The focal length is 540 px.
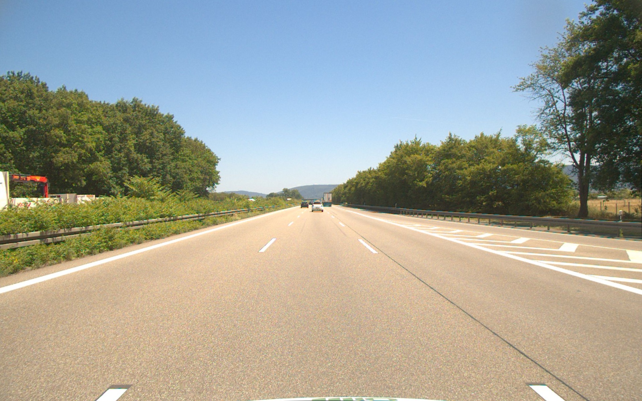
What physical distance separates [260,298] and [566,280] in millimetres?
6179

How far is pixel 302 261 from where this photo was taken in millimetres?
13826

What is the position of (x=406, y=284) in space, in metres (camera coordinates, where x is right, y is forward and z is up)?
(1.50, 10.14, -1.56)

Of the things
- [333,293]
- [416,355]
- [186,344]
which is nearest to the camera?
[416,355]

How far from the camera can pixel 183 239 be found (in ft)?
69.7

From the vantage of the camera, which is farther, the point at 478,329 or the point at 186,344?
the point at 478,329

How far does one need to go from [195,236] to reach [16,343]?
17.5m

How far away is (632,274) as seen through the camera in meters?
11.6

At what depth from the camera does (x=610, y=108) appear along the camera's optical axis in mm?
37960

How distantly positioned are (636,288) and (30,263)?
41.9 feet

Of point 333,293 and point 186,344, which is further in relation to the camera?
point 333,293

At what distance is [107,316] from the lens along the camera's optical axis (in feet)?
23.3

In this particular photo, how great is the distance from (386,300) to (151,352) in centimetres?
401

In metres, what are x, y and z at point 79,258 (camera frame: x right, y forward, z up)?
(-6.49, 14.20, -1.53)

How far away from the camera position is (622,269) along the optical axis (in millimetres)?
12565

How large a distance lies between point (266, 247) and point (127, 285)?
817cm

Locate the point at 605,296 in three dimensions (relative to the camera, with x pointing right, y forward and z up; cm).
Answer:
(456, 883, -156)

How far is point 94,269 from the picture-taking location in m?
11.7

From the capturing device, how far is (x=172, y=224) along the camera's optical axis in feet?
77.6

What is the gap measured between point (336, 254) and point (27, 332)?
10.0 meters

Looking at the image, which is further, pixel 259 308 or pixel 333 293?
pixel 333 293

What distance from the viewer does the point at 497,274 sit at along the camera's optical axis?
37.4ft

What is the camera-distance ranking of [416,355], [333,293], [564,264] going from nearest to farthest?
[416,355], [333,293], [564,264]
